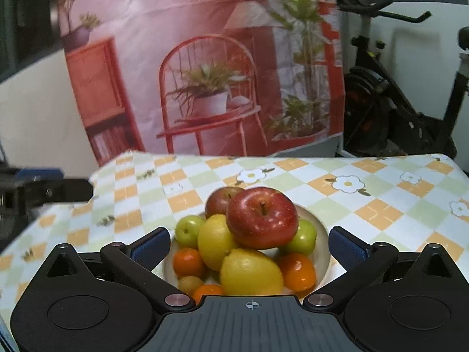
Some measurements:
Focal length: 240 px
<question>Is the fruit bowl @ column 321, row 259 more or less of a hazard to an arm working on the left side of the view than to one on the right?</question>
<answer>Less.</answer>
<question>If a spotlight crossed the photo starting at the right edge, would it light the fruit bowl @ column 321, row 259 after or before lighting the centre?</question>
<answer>Before.</answer>
